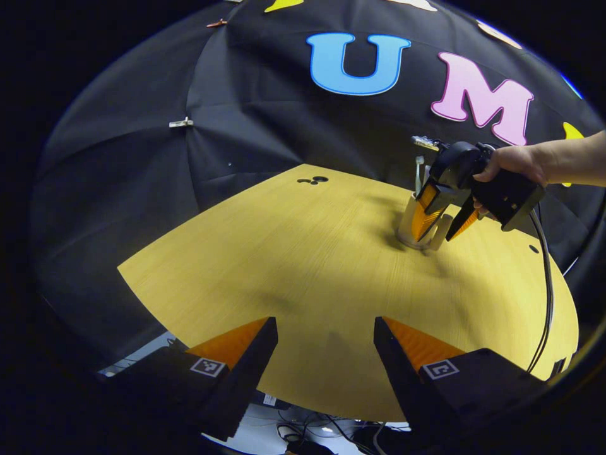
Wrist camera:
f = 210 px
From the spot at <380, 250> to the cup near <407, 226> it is 0.082 metres.
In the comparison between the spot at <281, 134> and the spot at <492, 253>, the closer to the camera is the spot at <492, 253>.
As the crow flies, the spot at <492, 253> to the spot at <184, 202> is 0.994 metres.
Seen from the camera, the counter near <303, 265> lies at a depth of 0.315 metres.
